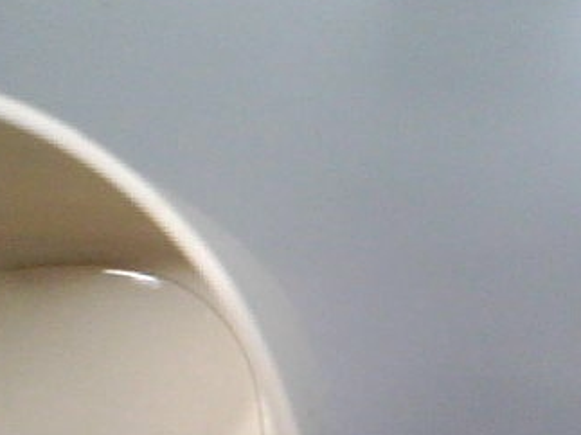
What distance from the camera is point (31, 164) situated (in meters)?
0.153

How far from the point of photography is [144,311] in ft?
0.607

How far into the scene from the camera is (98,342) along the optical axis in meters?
0.183

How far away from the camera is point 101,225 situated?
172 mm

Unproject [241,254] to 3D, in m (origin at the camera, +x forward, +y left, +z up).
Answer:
(0.498, 0.027, -0.021)

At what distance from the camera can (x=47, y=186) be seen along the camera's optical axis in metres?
0.158

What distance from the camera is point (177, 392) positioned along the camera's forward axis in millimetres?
180

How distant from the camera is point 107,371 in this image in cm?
18.1

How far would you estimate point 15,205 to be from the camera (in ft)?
0.532

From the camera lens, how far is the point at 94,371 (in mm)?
182

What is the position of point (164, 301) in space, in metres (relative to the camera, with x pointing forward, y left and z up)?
(0.186, 0.026, -0.018)

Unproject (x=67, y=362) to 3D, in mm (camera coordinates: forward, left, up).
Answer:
(182, 45, -30)
